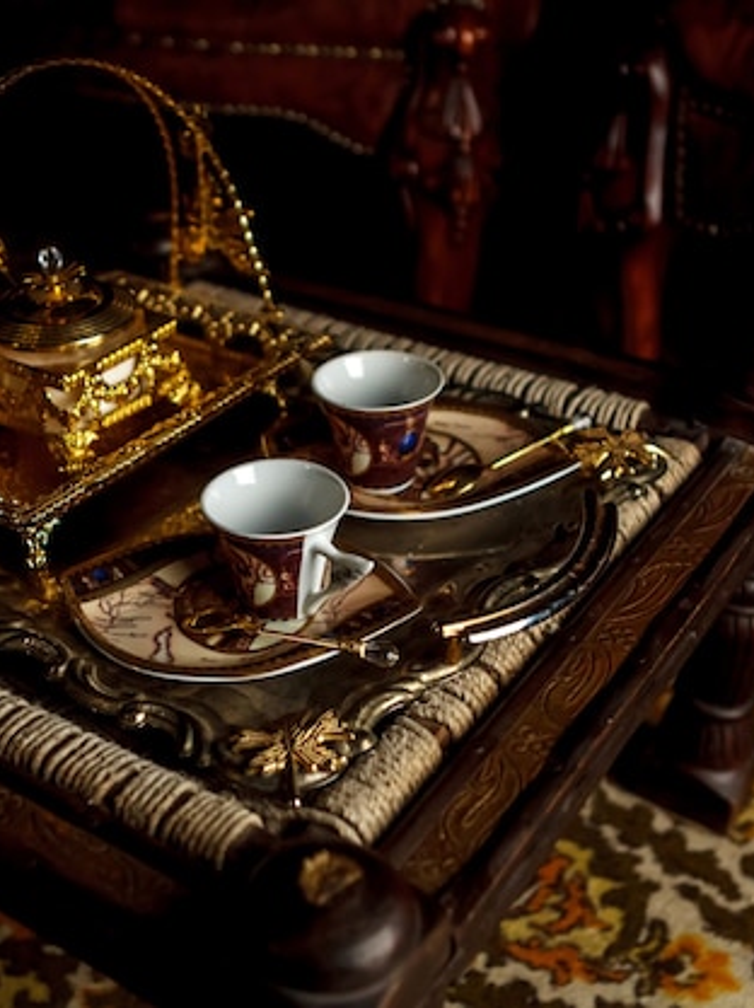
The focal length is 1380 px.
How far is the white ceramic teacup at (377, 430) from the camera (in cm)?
74.0
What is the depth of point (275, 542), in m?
0.65
